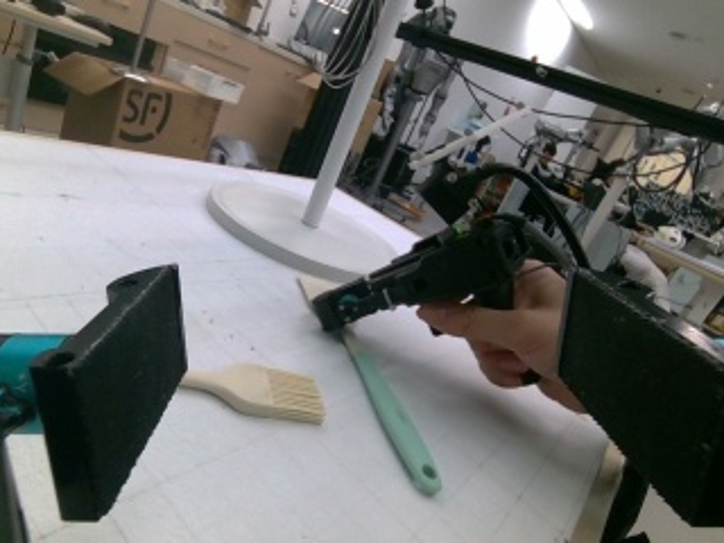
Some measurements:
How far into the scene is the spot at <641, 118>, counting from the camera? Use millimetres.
1064
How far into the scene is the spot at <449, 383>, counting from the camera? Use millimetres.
346
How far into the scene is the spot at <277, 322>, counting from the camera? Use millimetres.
316
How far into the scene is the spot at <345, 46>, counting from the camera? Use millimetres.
1469
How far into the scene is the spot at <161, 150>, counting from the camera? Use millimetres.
1892
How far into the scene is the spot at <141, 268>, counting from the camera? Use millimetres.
303
